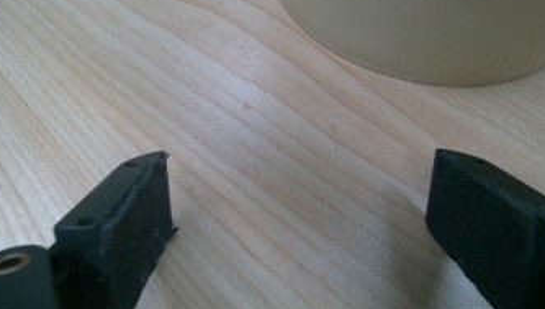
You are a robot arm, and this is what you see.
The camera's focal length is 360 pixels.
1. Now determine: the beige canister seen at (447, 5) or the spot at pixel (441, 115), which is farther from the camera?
the spot at pixel (441, 115)
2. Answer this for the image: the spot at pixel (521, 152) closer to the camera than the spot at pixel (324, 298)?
No
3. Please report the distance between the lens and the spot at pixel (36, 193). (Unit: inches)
4.2 inches.
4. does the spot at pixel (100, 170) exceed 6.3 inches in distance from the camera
No
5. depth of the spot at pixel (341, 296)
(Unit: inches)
Roughly 3.7 inches.
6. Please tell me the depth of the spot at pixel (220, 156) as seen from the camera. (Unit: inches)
4.5 inches or so.
